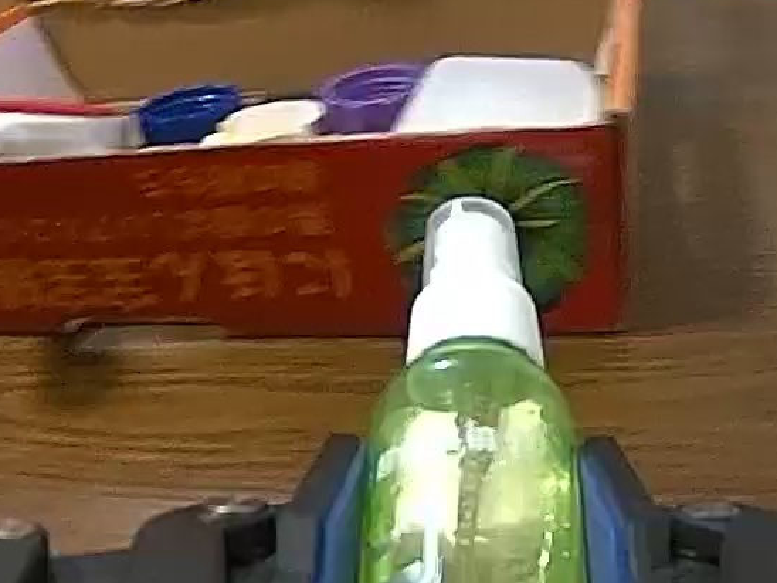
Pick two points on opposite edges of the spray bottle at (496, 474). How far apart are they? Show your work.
Physical size ~ 2.5 cm
Edges: (372, 474), (576, 474)
Apparent size = 576 - 372 = 204 px
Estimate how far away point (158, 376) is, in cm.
32.6
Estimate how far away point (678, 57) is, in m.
0.546
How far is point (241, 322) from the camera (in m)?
0.336
